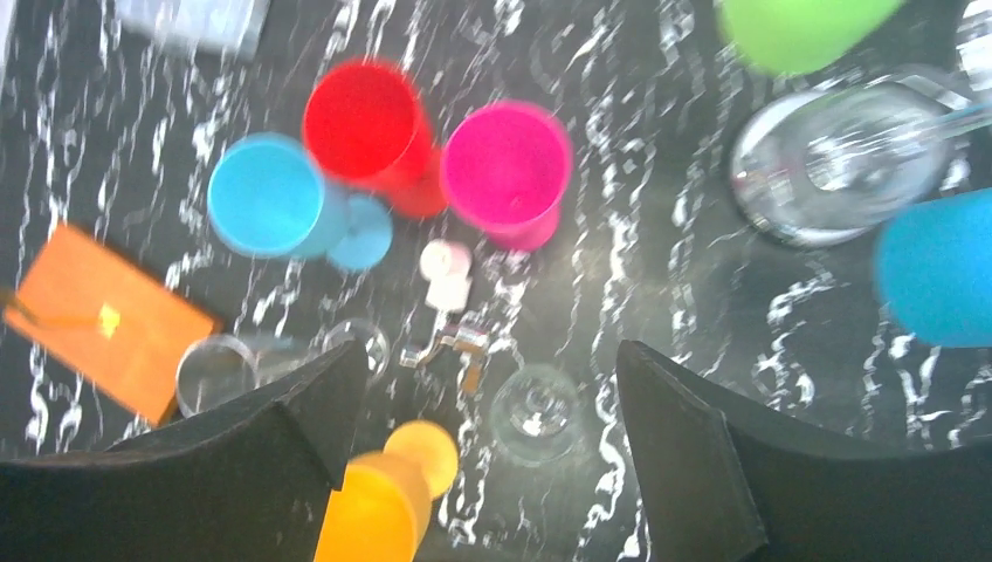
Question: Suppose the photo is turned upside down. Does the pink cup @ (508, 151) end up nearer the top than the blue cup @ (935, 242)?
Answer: no

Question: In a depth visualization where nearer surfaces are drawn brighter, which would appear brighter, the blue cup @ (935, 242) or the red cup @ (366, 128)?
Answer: the blue cup

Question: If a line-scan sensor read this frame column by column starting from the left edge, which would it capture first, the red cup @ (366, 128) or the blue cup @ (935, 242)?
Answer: the red cup

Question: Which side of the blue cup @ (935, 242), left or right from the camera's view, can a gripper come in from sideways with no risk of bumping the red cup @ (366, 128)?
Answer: right

